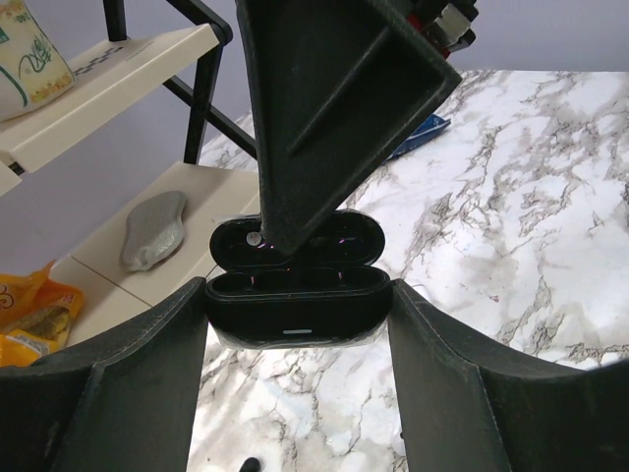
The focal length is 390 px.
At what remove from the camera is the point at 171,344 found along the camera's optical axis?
0.102m

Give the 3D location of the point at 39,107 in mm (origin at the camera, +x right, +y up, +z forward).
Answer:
(-287, 138, 394)

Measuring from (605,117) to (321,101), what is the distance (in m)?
0.505

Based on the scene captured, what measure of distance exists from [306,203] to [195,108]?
47.6 centimetres

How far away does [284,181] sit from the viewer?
0.416ft

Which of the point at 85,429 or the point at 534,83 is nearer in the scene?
the point at 85,429

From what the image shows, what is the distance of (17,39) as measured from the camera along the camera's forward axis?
1.210 feet

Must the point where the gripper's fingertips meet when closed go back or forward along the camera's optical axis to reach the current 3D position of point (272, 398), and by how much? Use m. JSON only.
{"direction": "forward", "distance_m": 0.194}

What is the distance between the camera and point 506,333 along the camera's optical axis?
0.321 m

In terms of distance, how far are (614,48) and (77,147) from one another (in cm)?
80.3

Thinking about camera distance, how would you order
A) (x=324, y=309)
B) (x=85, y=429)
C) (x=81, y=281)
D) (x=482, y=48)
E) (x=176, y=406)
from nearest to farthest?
(x=85, y=429), (x=176, y=406), (x=324, y=309), (x=81, y=281), (x=482, y=48)

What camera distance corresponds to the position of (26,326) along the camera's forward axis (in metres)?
0.400

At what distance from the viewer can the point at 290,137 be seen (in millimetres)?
122

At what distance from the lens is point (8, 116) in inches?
15.44

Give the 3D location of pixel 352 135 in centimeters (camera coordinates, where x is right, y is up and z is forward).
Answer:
(1.1, 3.3, 11.9)

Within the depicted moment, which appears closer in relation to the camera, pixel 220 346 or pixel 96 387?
pixel 96 387

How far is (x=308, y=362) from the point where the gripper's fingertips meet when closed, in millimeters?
229

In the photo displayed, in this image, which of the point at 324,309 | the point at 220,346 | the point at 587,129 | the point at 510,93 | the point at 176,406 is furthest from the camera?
the point at 510,93

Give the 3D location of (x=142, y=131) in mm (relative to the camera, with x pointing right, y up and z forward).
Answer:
(-294, 185, 646)

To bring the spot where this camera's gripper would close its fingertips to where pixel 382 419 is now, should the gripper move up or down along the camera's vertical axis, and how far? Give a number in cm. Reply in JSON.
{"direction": "down", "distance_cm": 12.3}

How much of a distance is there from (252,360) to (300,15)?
1.081 ft

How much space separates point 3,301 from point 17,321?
1.72 inches

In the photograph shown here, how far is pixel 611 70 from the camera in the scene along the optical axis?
1.814 feet

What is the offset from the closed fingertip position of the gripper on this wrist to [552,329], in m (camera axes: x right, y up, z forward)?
(0.199, -0.054, 0.162)

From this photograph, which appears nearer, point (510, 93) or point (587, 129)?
point (587, 129)

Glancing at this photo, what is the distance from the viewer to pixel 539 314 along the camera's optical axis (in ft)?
1.061

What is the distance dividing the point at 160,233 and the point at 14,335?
188 mm
